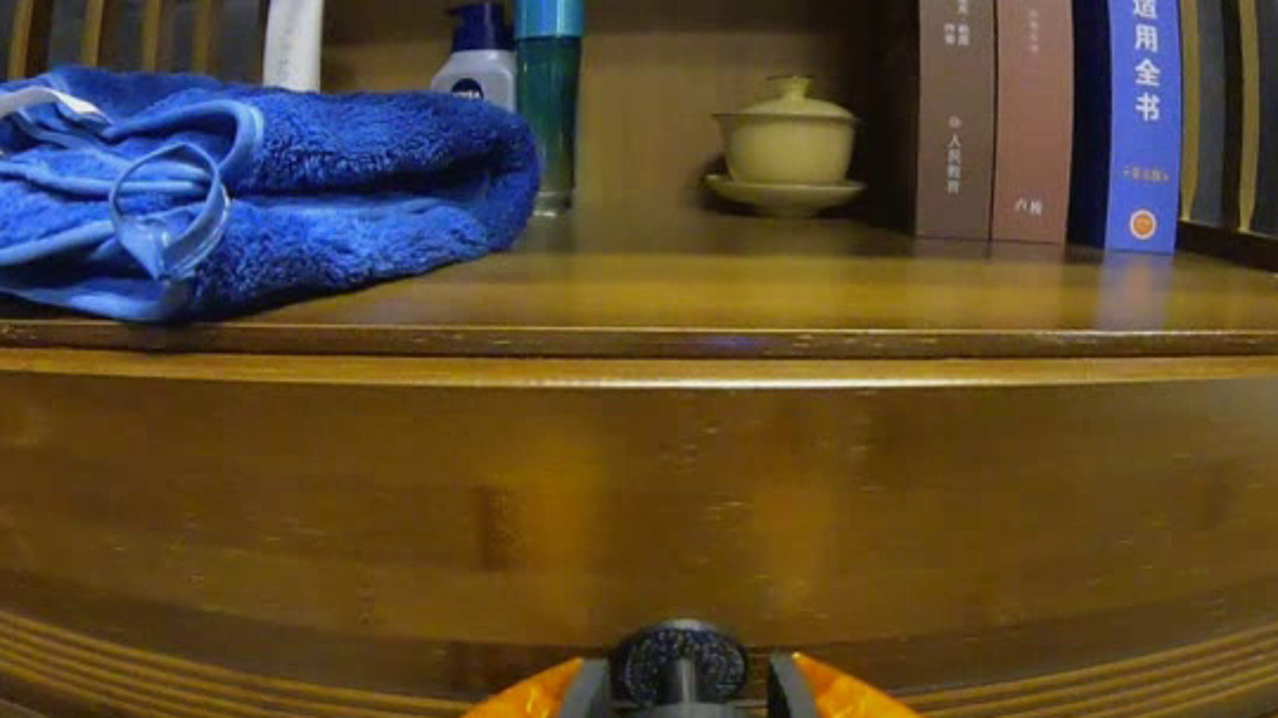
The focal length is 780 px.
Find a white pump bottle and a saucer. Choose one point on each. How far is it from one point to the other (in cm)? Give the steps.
White pump bottle: pixel (473, 55), depth ≈ 39.2 cm
Saucer: pixel (788, 200), depth ≈ 38.6 cm
Offset in the image plane ≈ 19.9 cm
Depth offset = 39.2 - 38.6 = 0.6 cm
Distance = sqrt(offset in the image plane^2 + depth offset^2) = sqrt(19.9^2 + 0.6^2) = 19.9 cm
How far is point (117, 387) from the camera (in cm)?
12.3
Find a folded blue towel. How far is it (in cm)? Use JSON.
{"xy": [216, 195], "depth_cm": 12.5}
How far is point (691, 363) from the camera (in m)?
0.14
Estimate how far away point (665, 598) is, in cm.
13.8
